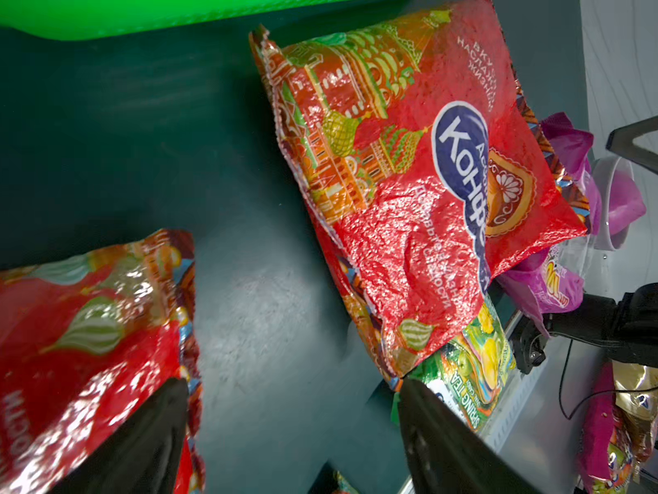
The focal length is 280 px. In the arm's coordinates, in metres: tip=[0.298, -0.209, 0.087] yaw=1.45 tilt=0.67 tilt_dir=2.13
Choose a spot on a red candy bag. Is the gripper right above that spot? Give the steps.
Red candy bag: at (39, 350)
Where the gripper would land: (225, 324)
Gap right in the picture ≈ -0.073 m
Gap up in the picture ≈ 0.016 m, after correcting for the viewing angle (in raw pixels, the point is below the landing spot)
Picture right, in the arm's axes = (cos(yaw), sin(yaw)) = (cos(1.45), sin(1.45)) = (0.121, 0.993)
Picture up, in the arm's axes = (-sin(yaw), cos(yaw)) = (-0.993, 0.121)
Move = gap right × picture right + gap up × picture up = -0.073 × (0.121, 0.993) + 0.016 × (-0.993, 0.121) = (-0.025, -0.071) m
Goal = tip + move = (0.298, -0.209) + (-0.025, -0.071) = (0.273, -0.280) m
Length of the move = √((-0.025)² + (-0.071)²) = 0.075 m
Lined up (within 0.02 m)? 0.075 ≥ 0.02, so no
